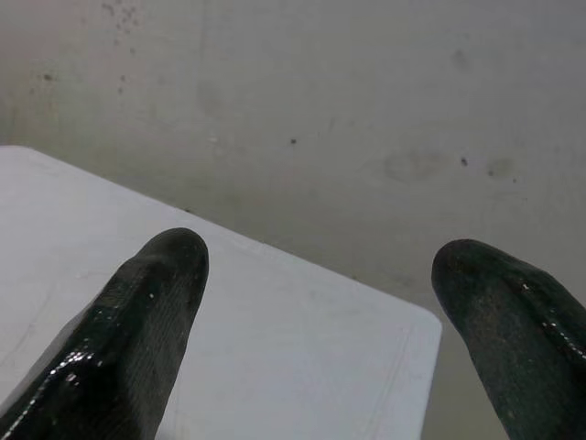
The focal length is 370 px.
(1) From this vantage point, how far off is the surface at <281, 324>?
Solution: 0.352 meters
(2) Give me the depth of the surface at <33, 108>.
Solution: 0.858 meters
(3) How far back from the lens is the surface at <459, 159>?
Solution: 0.486 meters
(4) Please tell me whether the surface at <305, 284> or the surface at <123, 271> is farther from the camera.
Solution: the surface at <305, 284>
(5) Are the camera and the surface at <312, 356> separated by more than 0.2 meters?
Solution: yep
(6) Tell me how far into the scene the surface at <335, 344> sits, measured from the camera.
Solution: 0.339 meters
